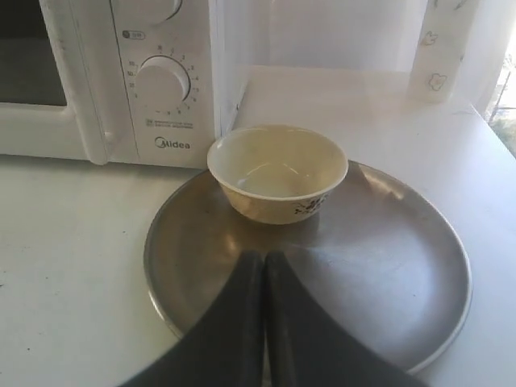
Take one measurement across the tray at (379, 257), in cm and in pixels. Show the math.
Actual size ≈ 24.9 cm
Edges: (149, 230), (471, 281)
Size in pixels = √((471 − 149)² + (281 − 230)²) = 326 px
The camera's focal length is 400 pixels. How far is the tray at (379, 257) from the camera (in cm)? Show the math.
Distance from the camera = focal length × actual size / size in pixels = 400 × 24.9 / 326 = 30.6 cm
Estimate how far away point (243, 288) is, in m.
0.093
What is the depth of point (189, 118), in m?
0.379
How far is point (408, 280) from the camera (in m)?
0.303
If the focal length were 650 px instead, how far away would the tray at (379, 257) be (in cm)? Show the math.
Distance from the camera = focal length × actual size / size in pixels = 650 × 24.9 / 326 = 49.6 cm
